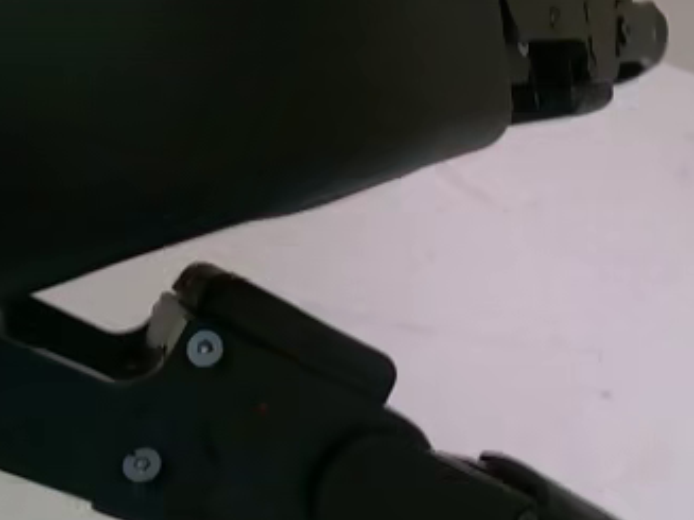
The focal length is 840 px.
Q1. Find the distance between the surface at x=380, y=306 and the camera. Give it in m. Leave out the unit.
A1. 0.290

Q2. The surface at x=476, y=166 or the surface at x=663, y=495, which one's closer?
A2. surface at x=663, y=495

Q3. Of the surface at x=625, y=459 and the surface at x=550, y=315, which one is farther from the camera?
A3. surface at x=550, y=315

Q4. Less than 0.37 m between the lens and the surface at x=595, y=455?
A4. Yes

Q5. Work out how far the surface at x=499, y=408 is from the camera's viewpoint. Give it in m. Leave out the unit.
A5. 0.258

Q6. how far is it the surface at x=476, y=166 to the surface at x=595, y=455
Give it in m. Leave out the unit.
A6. 0.140

